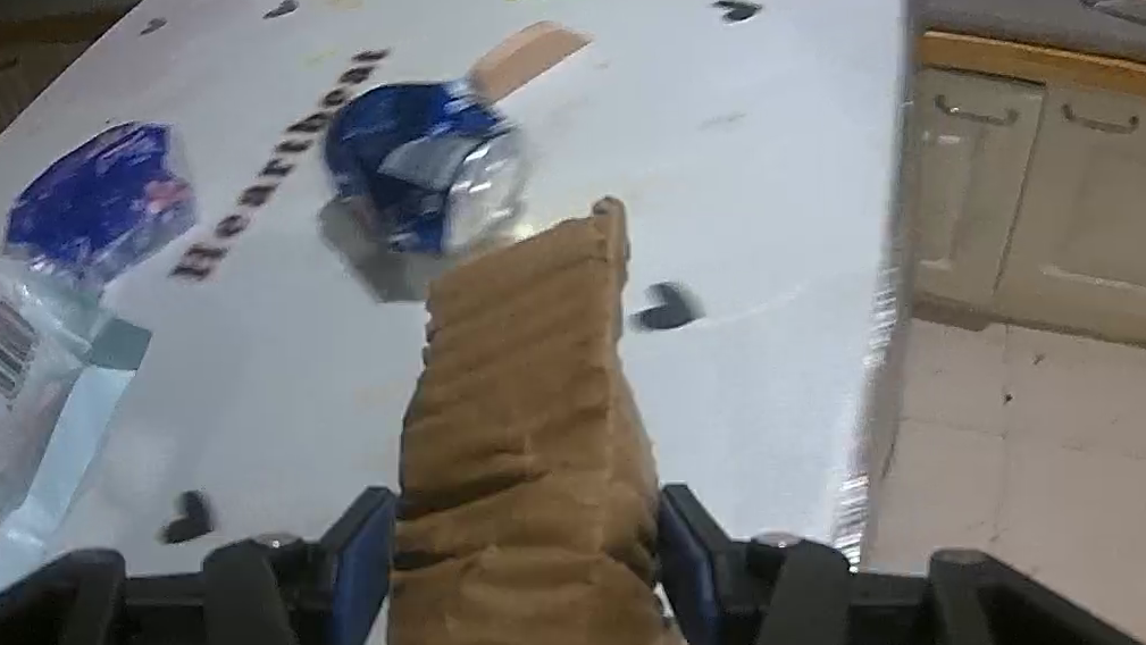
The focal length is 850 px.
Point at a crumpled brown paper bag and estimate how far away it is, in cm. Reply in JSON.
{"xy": [533, 404], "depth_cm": 12.7}
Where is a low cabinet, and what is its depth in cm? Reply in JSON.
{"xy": [1095, 179], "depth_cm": 93.1}
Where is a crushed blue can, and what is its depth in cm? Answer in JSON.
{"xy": [419, 167], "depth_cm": 38.1}
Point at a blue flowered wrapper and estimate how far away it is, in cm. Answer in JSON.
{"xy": [99, 195], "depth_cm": 42.2}
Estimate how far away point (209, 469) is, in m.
0.355
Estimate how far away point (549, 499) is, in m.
0.114
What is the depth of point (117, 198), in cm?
43.0
